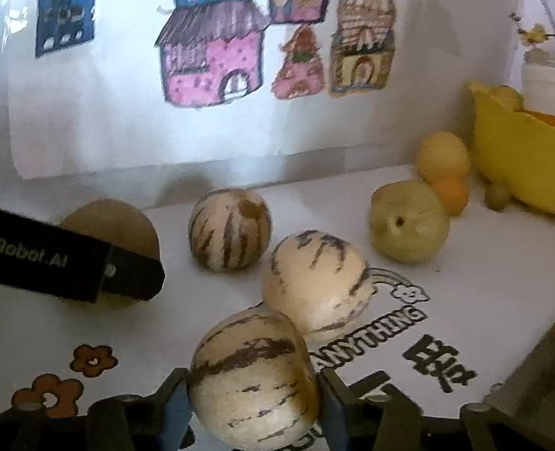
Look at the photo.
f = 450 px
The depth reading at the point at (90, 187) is 28.0 centimetres.
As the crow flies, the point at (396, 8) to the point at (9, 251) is 37.5 centimetres.
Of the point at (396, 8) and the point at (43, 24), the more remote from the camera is the point at (396, 8).
